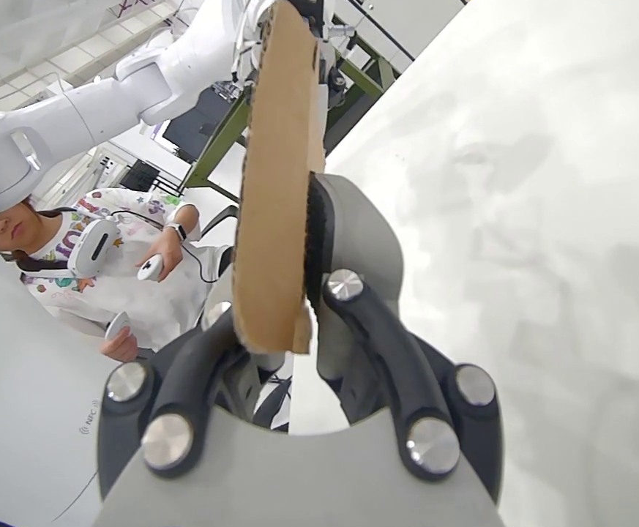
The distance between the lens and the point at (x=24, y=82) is 4.349 meters.
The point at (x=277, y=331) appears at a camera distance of 0.084 meters.
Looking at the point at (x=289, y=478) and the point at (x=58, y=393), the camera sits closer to the point at (x=289, y=478).
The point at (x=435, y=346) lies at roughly 0.324 meters from the camera.
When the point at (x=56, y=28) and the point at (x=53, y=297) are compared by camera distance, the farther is the point at (x=56, y=28).
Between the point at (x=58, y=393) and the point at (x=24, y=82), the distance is 6.181 meters.
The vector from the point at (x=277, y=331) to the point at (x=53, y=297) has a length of 1.013 meters.
